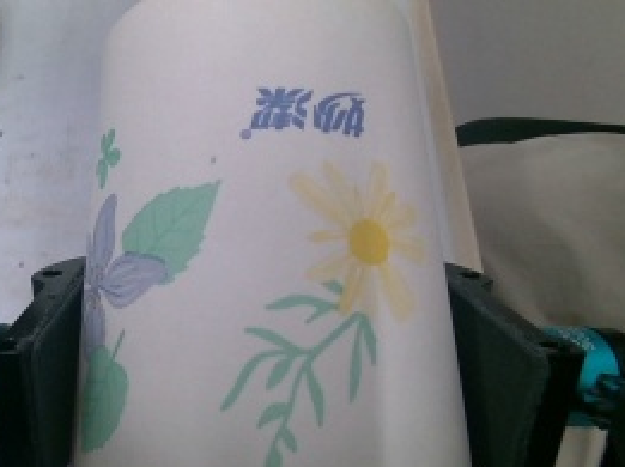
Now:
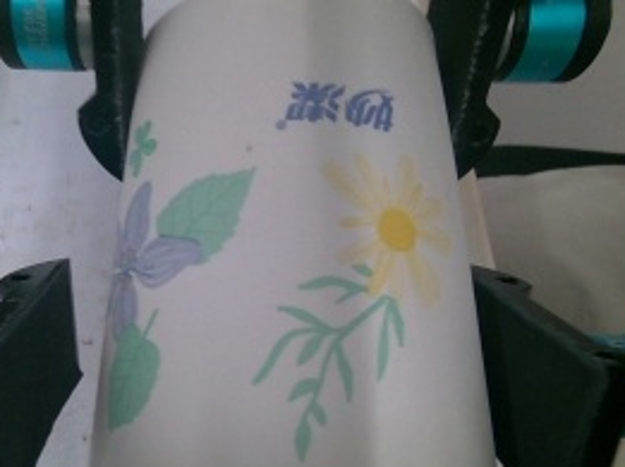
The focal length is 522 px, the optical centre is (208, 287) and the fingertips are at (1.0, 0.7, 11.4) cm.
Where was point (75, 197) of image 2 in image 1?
[75, 145]
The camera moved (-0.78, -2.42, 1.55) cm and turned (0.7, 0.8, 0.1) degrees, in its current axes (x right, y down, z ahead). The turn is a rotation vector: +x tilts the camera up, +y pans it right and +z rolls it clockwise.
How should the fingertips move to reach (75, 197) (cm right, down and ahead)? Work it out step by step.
In image 1: (75, 145)
Lens distortion: small
Corrected for the turn = (75, 145) rotated by (-0.7, -0.8, -0.1) degrees = (67, 152)
Disparity in y = 152 − 197 = -45 px
Pixels from centre = 152 − 287 = -135 px
Depth = (focal length × move down − pixels from centre × move ahead) / disparity = (522 × (-2.42) − (-135) × 1.55) / (-45) = (-1263.24 − (-209.25)) / (-45) = -1053.99 / (-45) = 23.4 cm
Right of the camera = (x − centre x) × depth / focal length = (75 − 208) × 23.4 / 522 = -6.0 cm
Down from the camera = (y − centre y) × depth / focal length = (197 − 287) × 23.4 / 522 = -4.0 cm
From the fingertips = (right, down, depth) − fingertips = (-6.0, -4.0, 23.4) − (1.0, 0.7, 11.4) = (-7.0, -4.7, 12.0) cm
Is that point where the fingertips would close? no
